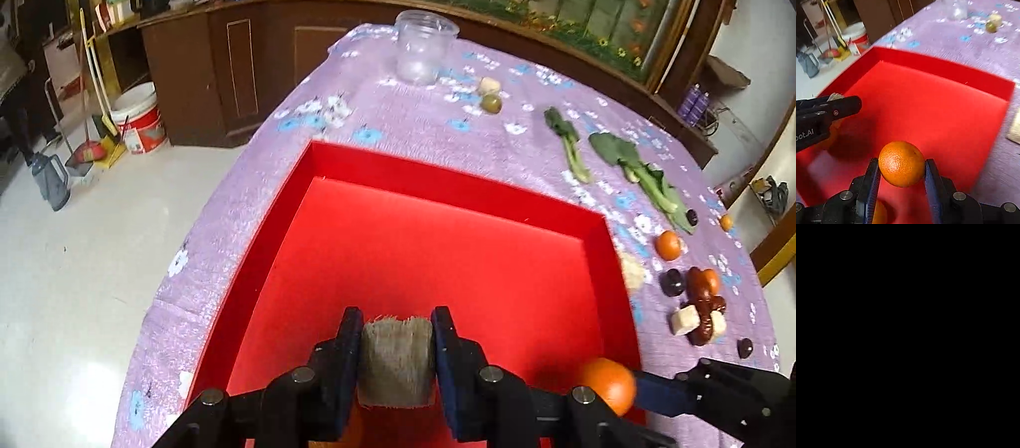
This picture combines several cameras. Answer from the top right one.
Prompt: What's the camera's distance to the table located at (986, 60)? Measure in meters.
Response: Depth: 0.236m.

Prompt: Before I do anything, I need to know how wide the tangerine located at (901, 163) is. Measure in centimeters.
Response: 3.1cm

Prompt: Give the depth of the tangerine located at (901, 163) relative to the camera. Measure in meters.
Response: Looks like 0.105m.

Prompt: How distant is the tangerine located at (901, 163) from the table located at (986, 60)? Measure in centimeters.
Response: approx 22.5cm

